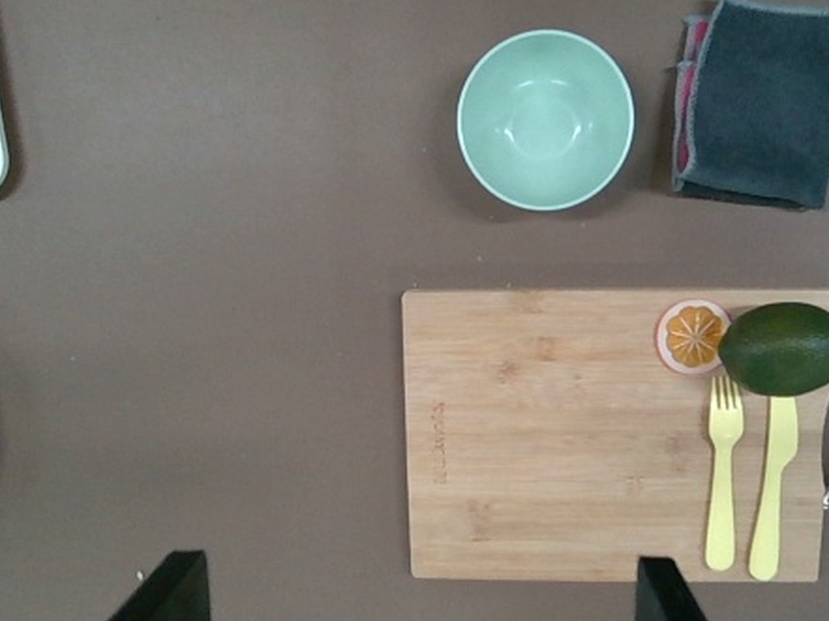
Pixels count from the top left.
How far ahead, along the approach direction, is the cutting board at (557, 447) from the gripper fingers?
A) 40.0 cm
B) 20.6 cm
A) 40.0 cm
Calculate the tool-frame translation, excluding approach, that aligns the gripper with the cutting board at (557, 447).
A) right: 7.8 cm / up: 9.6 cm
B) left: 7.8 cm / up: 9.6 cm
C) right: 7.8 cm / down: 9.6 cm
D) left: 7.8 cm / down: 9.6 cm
C) right: 7.8 cm / down: 9.6 cm
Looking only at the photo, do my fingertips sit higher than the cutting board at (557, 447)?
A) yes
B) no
B) no
